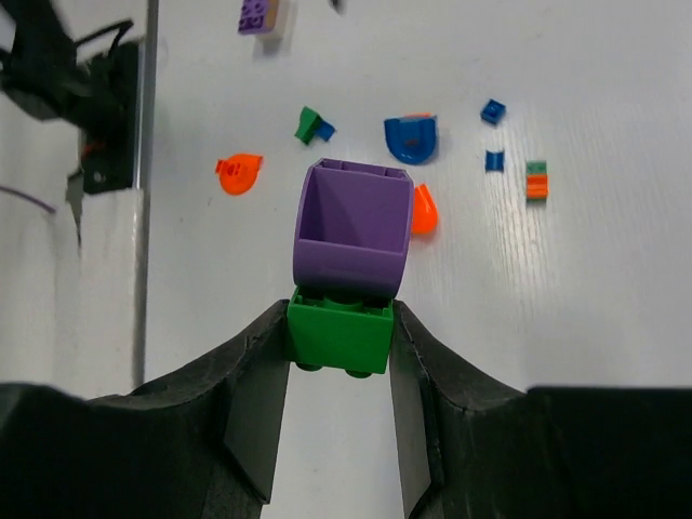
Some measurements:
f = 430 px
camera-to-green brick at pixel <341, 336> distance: 123 millimeters
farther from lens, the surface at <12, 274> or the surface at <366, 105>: The surface at <12, 274>
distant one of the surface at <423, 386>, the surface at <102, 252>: The surface at <102, 252>
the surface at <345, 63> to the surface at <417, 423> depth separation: 366 millimeters
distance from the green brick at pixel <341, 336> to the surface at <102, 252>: 477 millimeters
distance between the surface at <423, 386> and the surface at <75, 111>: 539 millimeters
